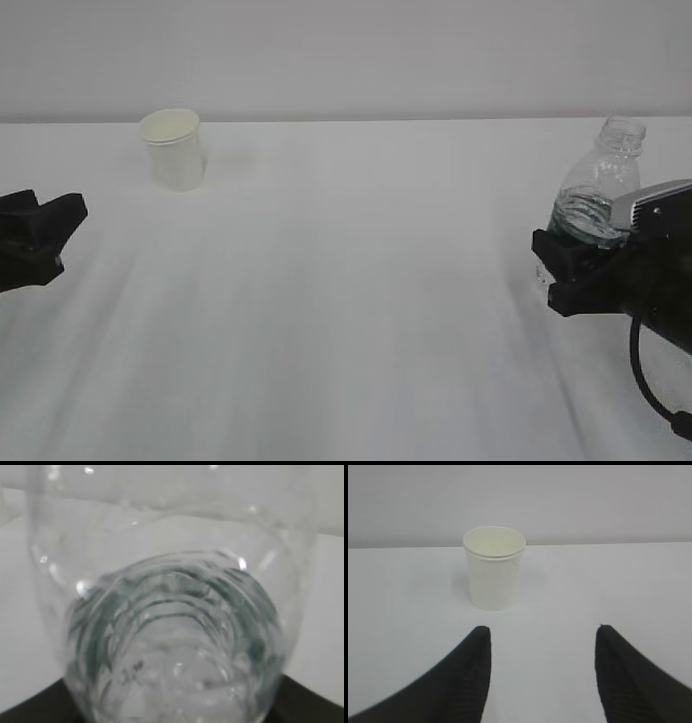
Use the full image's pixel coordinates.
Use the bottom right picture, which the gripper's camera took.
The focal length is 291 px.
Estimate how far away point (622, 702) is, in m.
0.088
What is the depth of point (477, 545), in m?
0.344
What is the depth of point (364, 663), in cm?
27.6
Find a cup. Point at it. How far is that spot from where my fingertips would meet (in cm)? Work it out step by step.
Where the fingertips would meet: at (543, 647), depth ≈ 12.0 cm
Cup: at (494, 568), depth ≈ 31.6 cm
Forward = object depth − fingertip depth = 31.6 − 12.0 = 19.6 cm
Right of the fingertips ≈ -5.0 cm
Down from the fingertips ≈ -3.4 cm
Straight-line distance = √(forward² + right² + down²) = √(19.6² + (-5.0)² + (-3.4)²) = 20.5 cm
